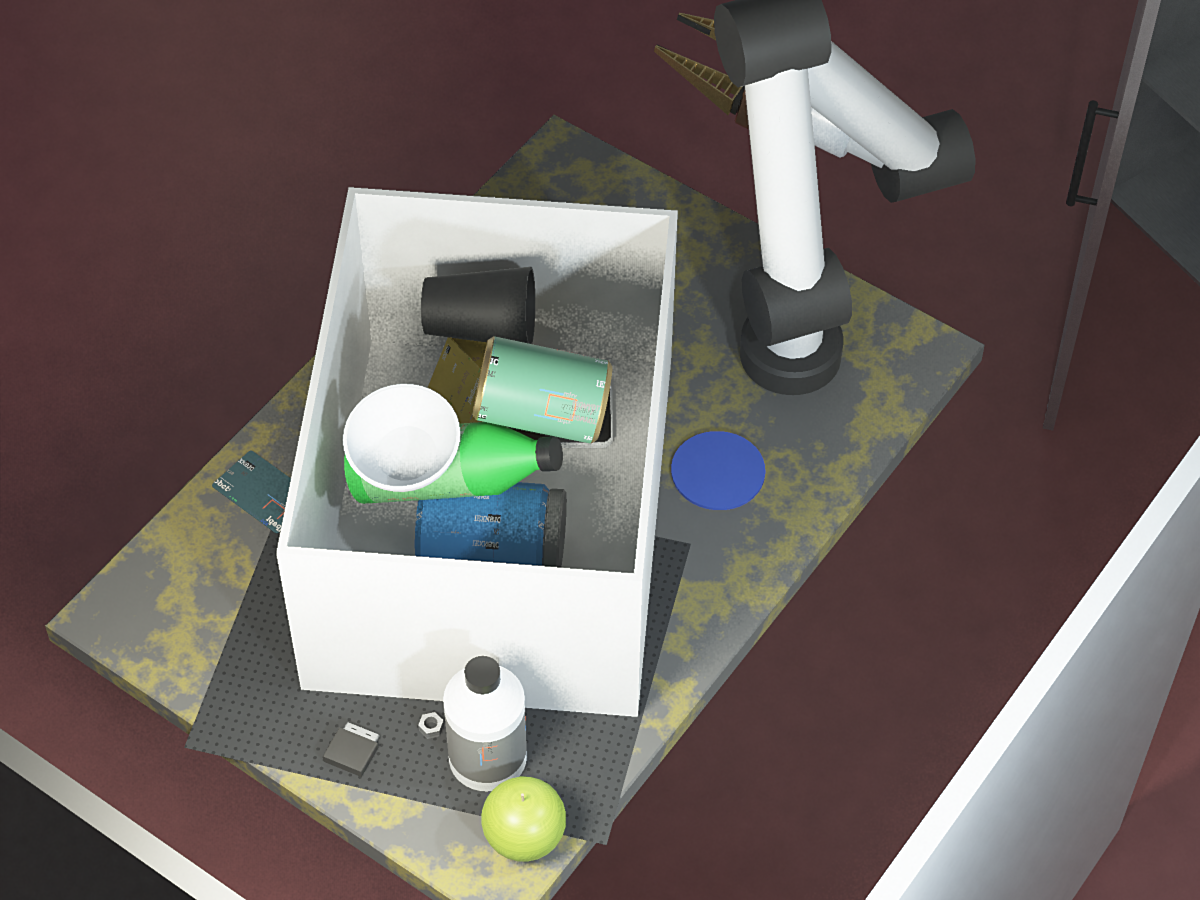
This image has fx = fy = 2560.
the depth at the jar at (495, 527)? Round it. It's 2.3 metres away.
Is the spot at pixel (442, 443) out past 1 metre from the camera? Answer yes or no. Yes.
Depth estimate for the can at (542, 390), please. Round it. I'd estimate 2.2 metres.
